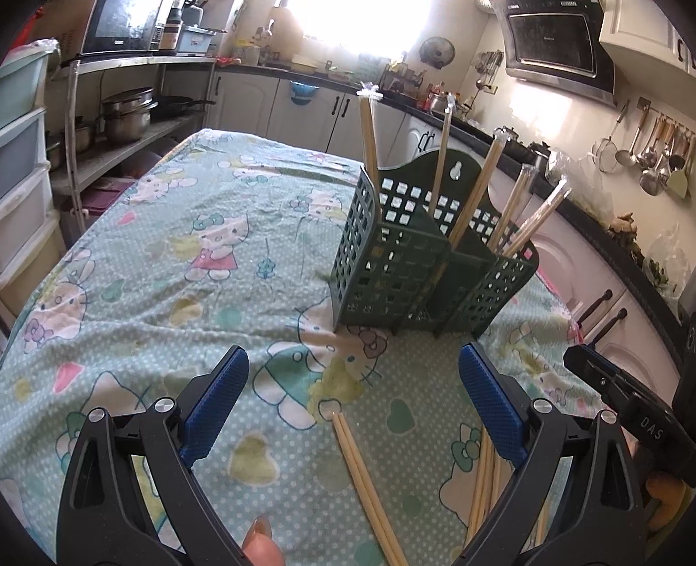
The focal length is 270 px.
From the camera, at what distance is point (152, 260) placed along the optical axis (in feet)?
0.71

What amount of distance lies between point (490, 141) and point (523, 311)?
1.15m

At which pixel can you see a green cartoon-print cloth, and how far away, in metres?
(173, 270), 0.218 metres

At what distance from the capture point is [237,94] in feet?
4.13

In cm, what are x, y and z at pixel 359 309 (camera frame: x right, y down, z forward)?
(1.0, 2.2, 22.8)

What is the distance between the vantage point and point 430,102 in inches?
56.97

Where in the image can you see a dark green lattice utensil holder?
(421, 270)

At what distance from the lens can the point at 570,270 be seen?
1.605 feet

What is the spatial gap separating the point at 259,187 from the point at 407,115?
4.941 ft

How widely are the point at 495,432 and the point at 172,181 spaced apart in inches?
17.56

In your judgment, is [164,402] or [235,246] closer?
[164,402]

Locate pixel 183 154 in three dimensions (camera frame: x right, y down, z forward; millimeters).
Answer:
(-299, -230, 389)

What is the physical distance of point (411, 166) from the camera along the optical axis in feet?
0.71

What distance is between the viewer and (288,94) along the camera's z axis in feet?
4.34

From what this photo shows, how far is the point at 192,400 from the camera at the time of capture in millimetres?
71

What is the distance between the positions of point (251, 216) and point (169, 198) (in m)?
0.13

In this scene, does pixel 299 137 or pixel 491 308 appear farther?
pixel 299 137

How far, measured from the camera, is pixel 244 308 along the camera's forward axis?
0.22 m

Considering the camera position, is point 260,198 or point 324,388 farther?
point 260,198
